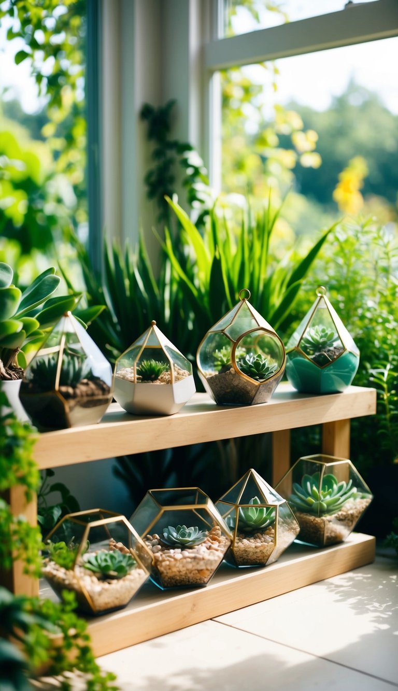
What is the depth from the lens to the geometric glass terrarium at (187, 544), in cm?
148.1
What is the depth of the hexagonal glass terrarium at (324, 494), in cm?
175.2
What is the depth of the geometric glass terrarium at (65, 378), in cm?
130.4
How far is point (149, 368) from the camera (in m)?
1.459
